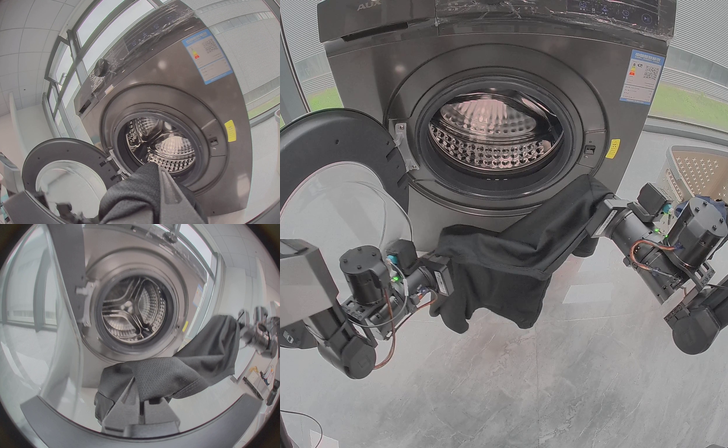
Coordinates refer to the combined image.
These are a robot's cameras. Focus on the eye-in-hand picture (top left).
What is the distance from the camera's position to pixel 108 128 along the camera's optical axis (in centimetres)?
36.2

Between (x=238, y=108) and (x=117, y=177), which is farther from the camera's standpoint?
(x=117, y=177)

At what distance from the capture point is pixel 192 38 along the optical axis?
0.506 ft

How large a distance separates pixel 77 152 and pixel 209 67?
1.590 ft

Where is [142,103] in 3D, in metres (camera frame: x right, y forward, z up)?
(0.007, 0.263, 0.023)

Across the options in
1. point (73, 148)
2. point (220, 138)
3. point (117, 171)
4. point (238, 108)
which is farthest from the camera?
point (117, 171)

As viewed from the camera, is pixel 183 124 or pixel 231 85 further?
pixel 183 124

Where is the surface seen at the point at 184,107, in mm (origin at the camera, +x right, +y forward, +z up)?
(103, 206, 12)

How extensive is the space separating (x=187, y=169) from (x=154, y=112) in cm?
26.3

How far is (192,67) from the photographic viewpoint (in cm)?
17.0

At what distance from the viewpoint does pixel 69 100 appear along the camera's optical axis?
1.97m

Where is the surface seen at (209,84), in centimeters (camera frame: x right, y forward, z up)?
(14.1, 16.1, 6.0)

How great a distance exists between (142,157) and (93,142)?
0.969 feet

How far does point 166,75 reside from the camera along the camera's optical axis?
20.4 centimetres

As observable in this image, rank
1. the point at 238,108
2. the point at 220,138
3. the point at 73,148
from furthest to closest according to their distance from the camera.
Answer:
1. the point at 73,148
2. the point at 220,138
3. the point at 238,108

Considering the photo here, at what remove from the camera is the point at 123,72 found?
0.25 m

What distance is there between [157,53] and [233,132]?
0.25 meters

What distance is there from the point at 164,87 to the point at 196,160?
0.706 ft

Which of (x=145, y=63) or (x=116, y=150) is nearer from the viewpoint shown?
(x=145, y=63)

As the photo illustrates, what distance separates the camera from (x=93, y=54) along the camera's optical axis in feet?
4.42

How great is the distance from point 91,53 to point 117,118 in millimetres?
1610

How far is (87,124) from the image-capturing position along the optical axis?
0.42m

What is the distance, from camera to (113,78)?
0.27 metres
